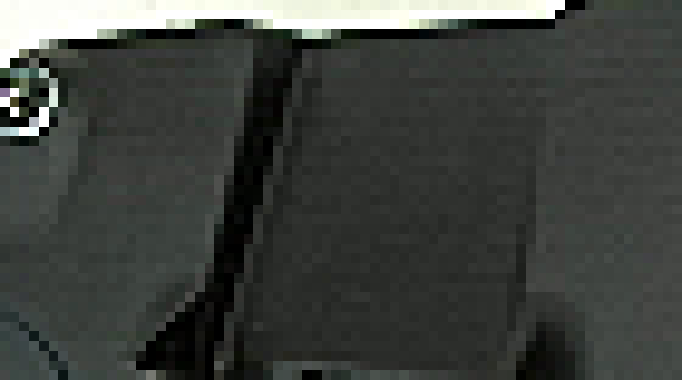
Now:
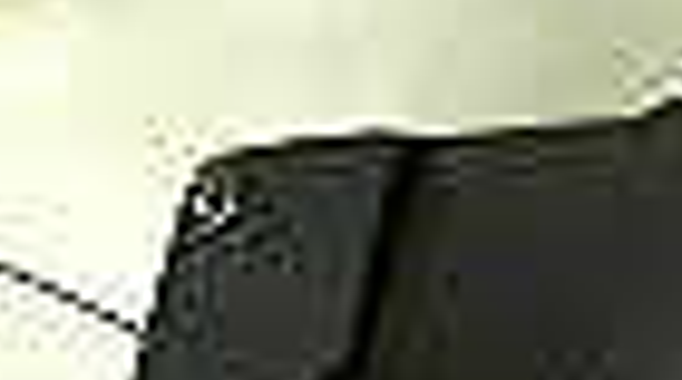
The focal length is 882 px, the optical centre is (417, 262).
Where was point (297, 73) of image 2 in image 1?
out of view
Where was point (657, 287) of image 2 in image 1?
[598, 202]
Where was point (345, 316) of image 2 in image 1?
[202, 244]
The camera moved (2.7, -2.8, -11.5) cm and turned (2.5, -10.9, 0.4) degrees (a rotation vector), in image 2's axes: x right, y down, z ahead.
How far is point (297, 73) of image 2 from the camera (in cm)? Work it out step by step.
Match in image 1: out of view, so can't triangulate
Depth ≈ 113.8 cm
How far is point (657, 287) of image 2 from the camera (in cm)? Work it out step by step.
Match in image 1: (598, 202)
Lens distortion: small
With the camera's turn undone = (598, 202) rotated by (-2.5, 10.9, -0.4) degrees = (781, 236)
Disparity in x = 781 - 657 = 124 px
Pixels from centre = 781 - 417 = 364 px
Depth = (focal length × move right - pixels from centre × move ahead) / disparity = (882 × 2.7 - 364 × (-11.5)) / 124 = (2381.4 - (-4186)) / 124 = 6567.4 / 124 = 53.0 cm
